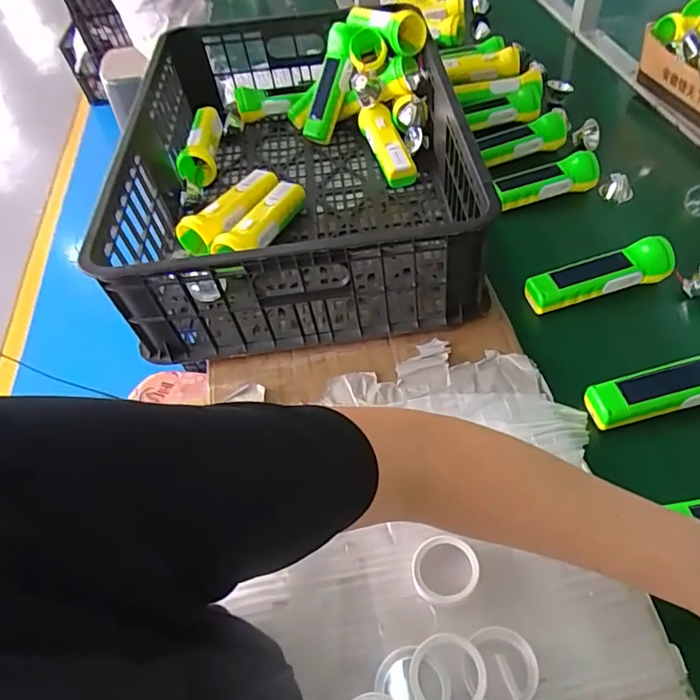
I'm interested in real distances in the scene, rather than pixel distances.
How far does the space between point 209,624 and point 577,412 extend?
1.257ft

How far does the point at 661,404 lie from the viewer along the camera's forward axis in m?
0.448

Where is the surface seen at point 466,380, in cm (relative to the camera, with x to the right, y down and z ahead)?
(11.8, 3.1, 51.4)

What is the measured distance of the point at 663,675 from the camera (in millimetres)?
329

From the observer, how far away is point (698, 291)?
1.764 ft

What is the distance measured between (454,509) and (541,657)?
14.9cm

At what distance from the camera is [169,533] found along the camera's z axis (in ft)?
0.677

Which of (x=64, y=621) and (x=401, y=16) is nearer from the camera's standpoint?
(x=64, y=621)

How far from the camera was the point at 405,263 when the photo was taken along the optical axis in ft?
2.032

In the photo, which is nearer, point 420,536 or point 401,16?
point 420,536

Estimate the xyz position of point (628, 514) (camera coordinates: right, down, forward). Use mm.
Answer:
(176, 104, 306)

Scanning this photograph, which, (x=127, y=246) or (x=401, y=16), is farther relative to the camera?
(x=401, y=16)

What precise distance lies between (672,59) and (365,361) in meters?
0.605

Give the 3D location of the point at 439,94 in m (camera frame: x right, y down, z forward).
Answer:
(0.122, -0.337, 0.708)

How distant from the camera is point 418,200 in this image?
2.288 ft

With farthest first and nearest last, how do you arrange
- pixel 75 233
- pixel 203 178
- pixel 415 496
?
pixel 75 233, pixel 203 178, pixel 415 496

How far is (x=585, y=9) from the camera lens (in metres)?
0.848

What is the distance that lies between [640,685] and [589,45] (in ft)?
3.018

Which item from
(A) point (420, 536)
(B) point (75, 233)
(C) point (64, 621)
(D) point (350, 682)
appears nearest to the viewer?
(C) point (64, 621)

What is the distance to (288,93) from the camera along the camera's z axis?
0.771 m

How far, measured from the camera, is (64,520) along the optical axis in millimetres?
174

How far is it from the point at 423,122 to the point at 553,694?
0.669m

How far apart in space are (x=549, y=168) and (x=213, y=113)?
1.481 feet
